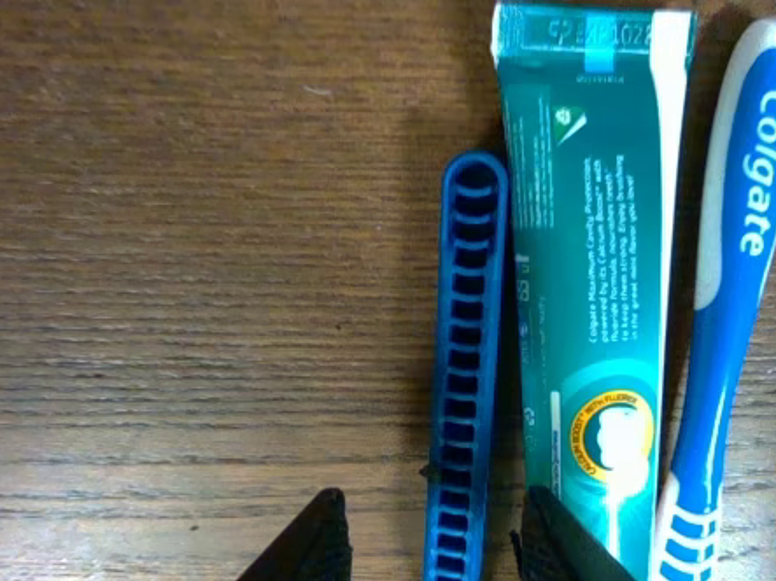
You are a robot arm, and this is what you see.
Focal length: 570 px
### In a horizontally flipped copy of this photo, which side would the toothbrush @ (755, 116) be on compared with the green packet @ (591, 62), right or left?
left

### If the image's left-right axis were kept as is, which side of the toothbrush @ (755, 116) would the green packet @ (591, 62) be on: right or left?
left

